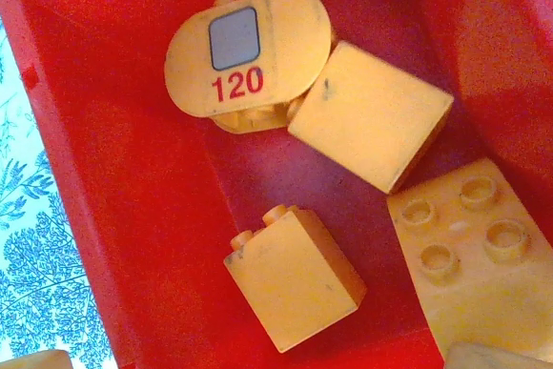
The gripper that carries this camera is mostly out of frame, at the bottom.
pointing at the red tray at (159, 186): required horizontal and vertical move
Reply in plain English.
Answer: Move 34 millimetres to the left and 29 millimetres up to align with the red tray.
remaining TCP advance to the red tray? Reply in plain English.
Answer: It's 53 millimetres.
